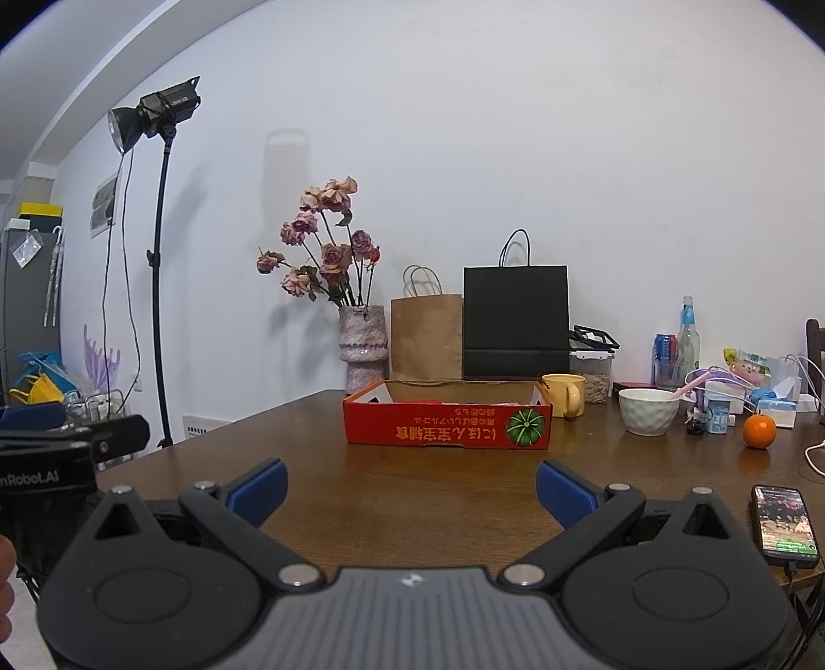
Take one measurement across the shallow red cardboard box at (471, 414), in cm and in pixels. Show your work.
Real size ≈ 32.0 cm
Opposite edges: (344, 414), (551, 415)
Size in pixels = √((551 − 344)² + (415 − 414)²) = 207 px
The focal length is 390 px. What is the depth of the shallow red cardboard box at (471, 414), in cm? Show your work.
Distance = focal length × real size / size in pixels = 390 × 32.0 / 207 = 60.3 cm
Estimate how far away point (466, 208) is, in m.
0.96
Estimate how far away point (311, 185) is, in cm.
109.5
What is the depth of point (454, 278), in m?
1.00
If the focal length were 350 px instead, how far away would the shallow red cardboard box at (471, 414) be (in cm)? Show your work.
Distance = focal length × real size / size in pixels = 350 × 32.0 / 207 = 54.1 cm
